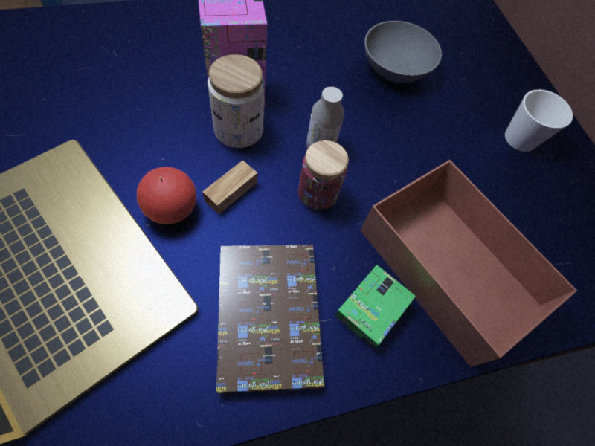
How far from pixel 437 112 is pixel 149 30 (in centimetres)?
57.3

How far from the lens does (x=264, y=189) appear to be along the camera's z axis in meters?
0.656

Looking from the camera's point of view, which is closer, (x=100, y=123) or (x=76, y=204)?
(x=76, y=204)

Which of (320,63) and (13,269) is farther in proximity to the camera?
(320,63)

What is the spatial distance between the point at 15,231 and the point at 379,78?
26.03 inches

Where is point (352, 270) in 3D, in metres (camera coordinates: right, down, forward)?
(0.082, 0.070, 0.607)

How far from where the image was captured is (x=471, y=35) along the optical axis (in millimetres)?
881

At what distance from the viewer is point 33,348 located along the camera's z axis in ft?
1.660

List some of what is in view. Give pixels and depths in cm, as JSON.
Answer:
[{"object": "jar", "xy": [322, 175], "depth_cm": 56.3}, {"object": "bowl", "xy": [401, 51], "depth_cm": 82.5}, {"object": "bottle", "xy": [326, 117], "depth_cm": 61.9}, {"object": "laptop", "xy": [73, 288], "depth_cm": 54.4}]

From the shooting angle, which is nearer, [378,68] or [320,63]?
[378,68]

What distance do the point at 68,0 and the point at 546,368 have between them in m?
2.217

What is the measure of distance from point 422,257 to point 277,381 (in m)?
0.283

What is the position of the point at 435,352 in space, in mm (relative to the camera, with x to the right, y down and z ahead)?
(188, 177, 562)

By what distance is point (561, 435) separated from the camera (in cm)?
111.6

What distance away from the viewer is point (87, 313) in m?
0.531

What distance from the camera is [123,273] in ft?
1.837

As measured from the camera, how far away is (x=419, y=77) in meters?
0.750

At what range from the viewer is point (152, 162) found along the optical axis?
660mm
